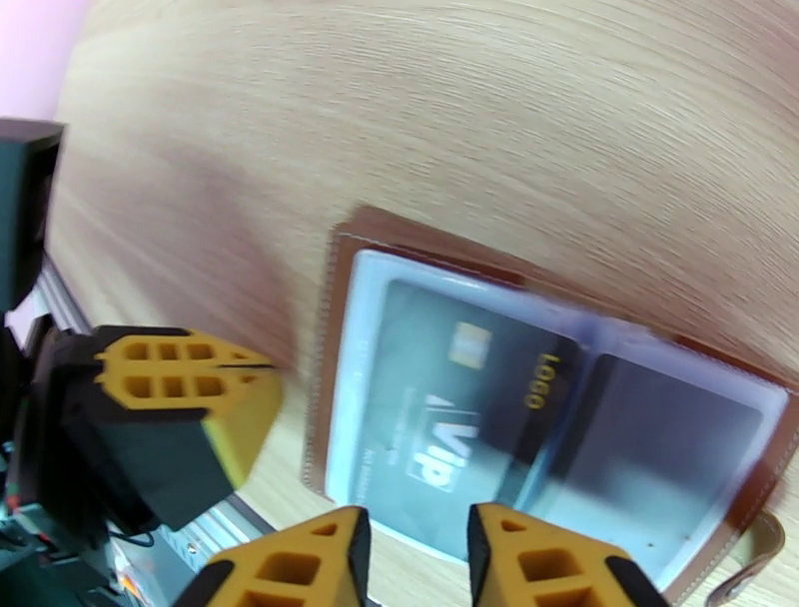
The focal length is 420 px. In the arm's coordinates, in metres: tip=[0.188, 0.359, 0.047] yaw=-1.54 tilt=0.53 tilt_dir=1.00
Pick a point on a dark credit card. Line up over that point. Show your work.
Dark credit card: at (469, 384)
Where the gripper would land: (468, 466)
Gap right in the image ~ 0.000 m
Gap up in the image ~ 0.026 m
Image right, in the arm's axes = (cos(yaw), sin(yaw)) = (cos(-1.54), sin(-1.54)) = (0.031, -1.000)
Image up, in the arm's axes = (-sin(yaw), cos(yaw)) = (1.000, 0.031)
Move = gap right * image right + gap up * image up = 0.000 * (0.031, -1.000) + 0.026 * (1.000, 0.031) = (0.026, 0.001) m
Target = tip + move = (0.188, 0.359) + (0.026, 0.001) = (0.214, 0.360) m
Distance to move = sqrt(0.026**2 + 0.001**2) = 0.026 m
Lined up to begin with (within 0.02 m)? 0.026 >= 0.02, so no
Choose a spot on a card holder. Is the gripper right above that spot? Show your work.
Card holder: at (580, 460)
Where the gripper would land: (468, 466)
Gap right in the image ~ 0.031 m
Gap up in the image ~ 0.008 m
Image right, in the arm's axes = (cos(yaw), sin(yaw)) = (cos(-1.54), sin(-1.54)) = (0.031, -1.000)
Image up, in the arm's axes = (-sin(yaw), cos(yaw)) = (1.000, 0.031)
Move = gap right * image right + gap up * image up = 0.031 * (0.031, -1.000) + 0.008 * (1.000, 0.031) = (0.009, -0.031) m
Target = tip + move = (0.188, 0.359) + (0.009, -0.031) = (0.197, 0.328) m
Distance to move = sqrt(0.009**2 + (-0.031)**2) = 0.032 m
Lined up (within 0.02 m)? 0.032 >= 0.02, so no
